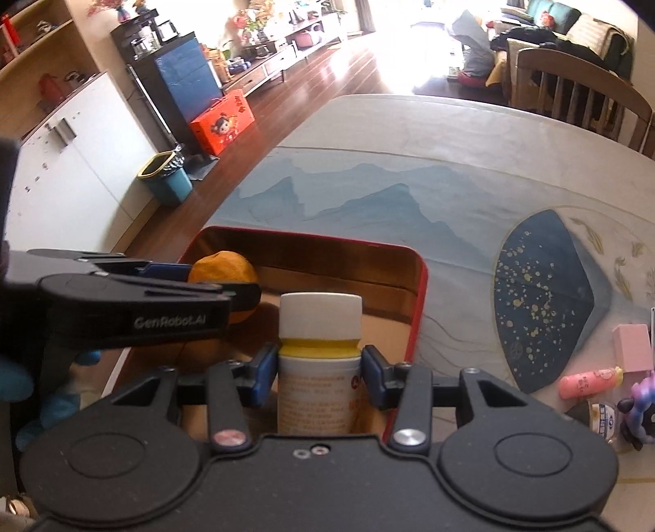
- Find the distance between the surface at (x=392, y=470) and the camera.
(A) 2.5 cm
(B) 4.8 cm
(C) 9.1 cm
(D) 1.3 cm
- (B) 4.8 cm
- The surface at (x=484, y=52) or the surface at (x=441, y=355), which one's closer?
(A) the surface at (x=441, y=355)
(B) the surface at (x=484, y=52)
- (A) the surface at (x=441, y=355)
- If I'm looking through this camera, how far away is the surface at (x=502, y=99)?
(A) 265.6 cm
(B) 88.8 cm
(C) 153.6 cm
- (C) 153.6 cm
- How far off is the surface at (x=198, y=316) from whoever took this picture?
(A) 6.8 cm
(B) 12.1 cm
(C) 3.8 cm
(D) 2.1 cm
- (B) 12.1 cm
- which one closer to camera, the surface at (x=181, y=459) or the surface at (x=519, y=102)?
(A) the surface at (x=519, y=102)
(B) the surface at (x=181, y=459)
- (B) the surface at (x=181, y=459)
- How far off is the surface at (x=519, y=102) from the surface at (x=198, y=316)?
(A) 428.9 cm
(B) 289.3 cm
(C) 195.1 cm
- (C) 195.1 cm
